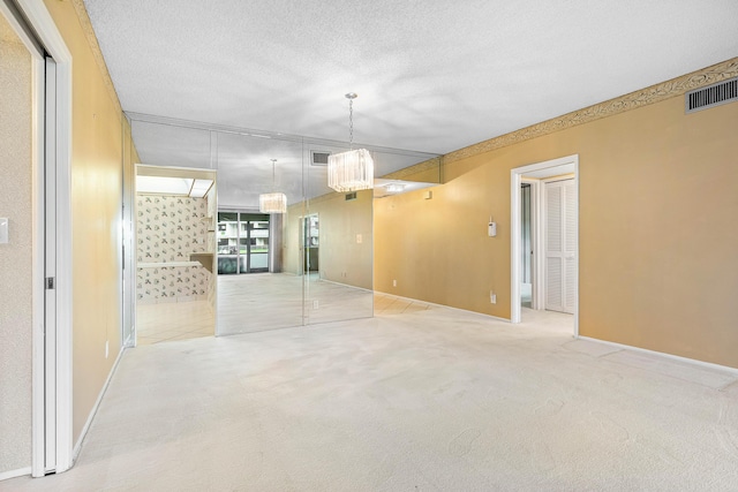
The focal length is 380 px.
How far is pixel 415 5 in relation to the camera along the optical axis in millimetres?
2377

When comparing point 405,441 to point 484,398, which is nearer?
point 405,441

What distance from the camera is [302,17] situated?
2.50 meters

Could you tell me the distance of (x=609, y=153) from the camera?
409cm

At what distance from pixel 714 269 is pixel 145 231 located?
835cm

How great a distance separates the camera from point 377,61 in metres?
3.10

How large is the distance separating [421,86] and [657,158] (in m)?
2.42

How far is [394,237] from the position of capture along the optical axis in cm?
773

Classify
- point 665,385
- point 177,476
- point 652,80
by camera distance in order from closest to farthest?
point 177,476 → point 665,385 → point 652,80

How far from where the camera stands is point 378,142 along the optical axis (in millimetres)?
5602

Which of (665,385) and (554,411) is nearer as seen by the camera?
(554,411)

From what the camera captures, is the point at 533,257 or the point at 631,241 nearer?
the point at 631,241

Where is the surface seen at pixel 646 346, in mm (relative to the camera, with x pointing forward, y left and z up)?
(3793, -2787, -1008)

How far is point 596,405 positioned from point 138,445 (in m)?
2.93

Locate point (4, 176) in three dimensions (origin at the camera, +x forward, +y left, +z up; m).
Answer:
(1.78, 1.72, 0.33)

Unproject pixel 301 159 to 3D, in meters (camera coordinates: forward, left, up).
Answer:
(5.16, 0.92, 1.18)

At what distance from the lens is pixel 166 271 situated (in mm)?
7402

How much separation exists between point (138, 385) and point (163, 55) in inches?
104

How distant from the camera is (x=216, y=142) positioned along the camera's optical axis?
15.4ft

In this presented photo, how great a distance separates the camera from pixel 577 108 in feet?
14.1

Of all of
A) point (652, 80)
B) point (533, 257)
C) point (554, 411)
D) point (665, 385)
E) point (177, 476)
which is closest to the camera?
point (177, 476)

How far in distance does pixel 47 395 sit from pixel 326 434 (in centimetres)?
144

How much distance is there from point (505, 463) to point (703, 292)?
109 inches
